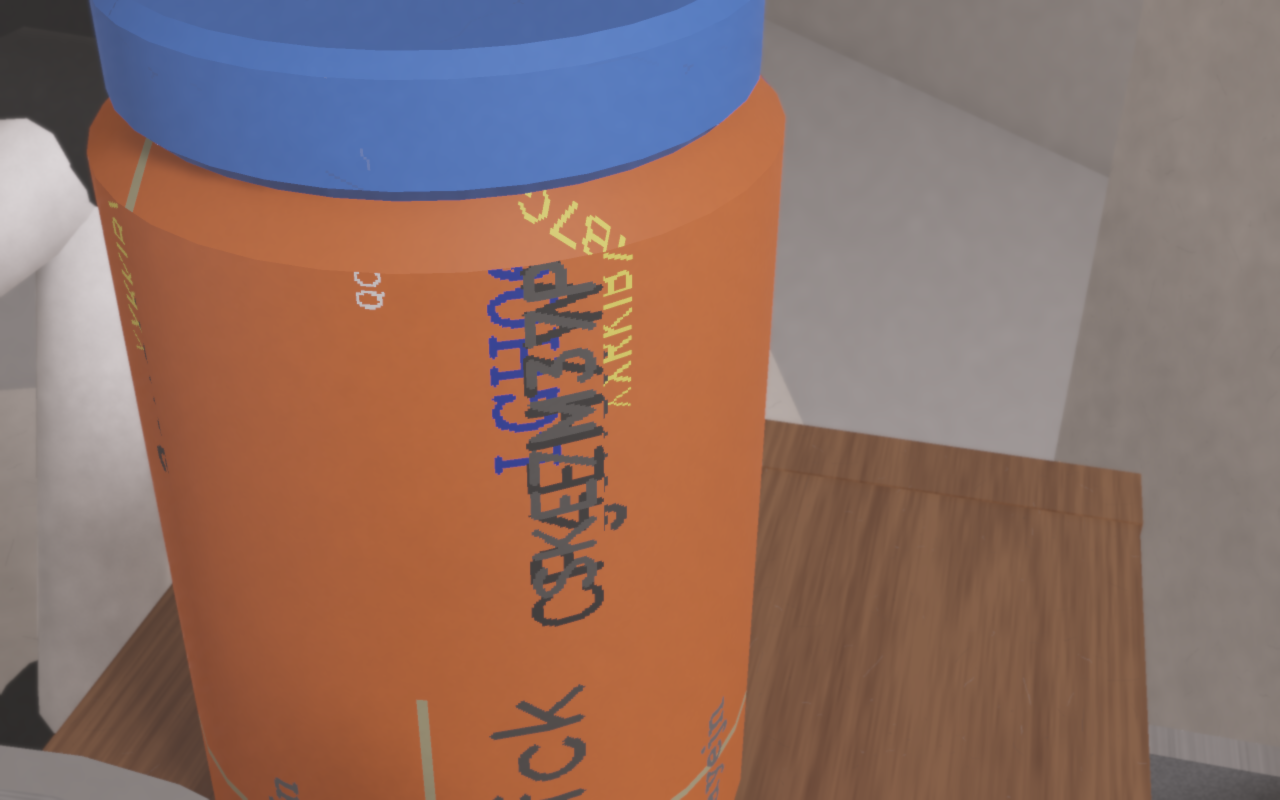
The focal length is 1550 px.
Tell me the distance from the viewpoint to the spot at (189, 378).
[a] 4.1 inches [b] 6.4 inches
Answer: [b] 6.4 inches
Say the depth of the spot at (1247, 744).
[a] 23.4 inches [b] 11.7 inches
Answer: [b] 11.7 inches
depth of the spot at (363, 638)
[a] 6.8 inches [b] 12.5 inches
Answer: [a] 6.8 inches
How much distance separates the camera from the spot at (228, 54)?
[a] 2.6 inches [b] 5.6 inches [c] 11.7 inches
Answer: [b] 5.6 inches
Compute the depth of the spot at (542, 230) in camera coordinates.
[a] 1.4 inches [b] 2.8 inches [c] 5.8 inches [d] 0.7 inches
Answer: [c] 5.8 inches
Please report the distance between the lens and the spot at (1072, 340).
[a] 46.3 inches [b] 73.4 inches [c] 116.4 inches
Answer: [c] 116.4 inches
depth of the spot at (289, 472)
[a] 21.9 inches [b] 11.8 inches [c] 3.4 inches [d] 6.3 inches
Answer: [d] 6.3 inches
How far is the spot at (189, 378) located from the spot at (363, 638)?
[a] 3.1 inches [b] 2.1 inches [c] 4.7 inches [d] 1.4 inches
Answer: [d] 1.4 inches
